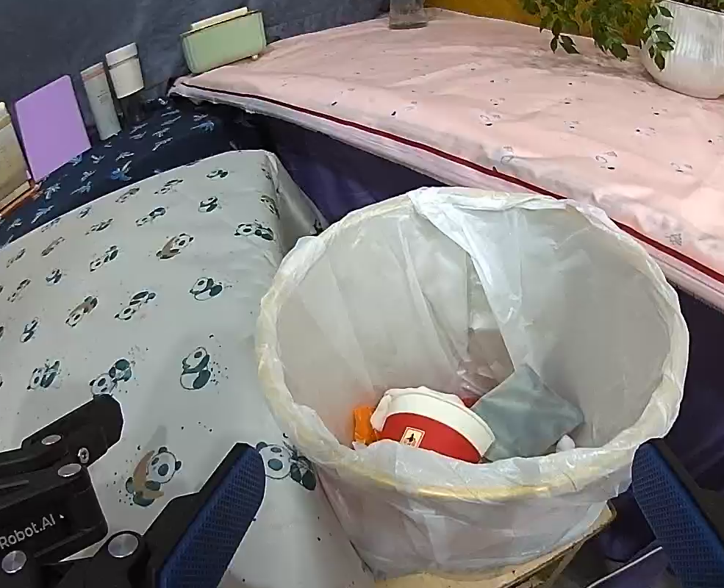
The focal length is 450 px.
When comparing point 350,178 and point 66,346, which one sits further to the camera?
point 350,178

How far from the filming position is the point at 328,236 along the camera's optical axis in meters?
0.326

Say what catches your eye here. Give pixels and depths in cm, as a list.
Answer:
- potted plant (693, 48): 41.8 cm
- panda-cloth table (79, 298): 35.7 cm
- grey packet (531, 412): 35.5 cm
- white-lined trash bin (623, 438): 15.9 cm
- green box (224, 39): 87.5 cm
- pink-covered shelf (631, 151): 33.4 cm

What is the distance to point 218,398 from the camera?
0.239 metres

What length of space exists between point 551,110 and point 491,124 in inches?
3.88

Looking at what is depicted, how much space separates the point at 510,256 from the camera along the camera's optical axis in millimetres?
337

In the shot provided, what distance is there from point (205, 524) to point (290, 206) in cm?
54.0

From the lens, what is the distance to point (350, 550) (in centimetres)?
20.5

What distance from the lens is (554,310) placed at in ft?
1.104

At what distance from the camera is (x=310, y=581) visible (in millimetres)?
162

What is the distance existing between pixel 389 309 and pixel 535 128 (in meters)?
0.209

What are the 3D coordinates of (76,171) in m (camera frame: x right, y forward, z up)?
(-0.614, 0.801, 0.259)

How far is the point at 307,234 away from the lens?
61.7cm

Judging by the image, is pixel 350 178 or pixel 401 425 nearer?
pixel 401 425

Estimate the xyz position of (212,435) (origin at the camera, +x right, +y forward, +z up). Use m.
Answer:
(-0.080, 0.220, -0.071)

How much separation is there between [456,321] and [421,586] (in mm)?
247

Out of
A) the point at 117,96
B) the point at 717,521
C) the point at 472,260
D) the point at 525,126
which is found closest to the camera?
the point at 717,521

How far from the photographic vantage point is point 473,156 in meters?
0.358
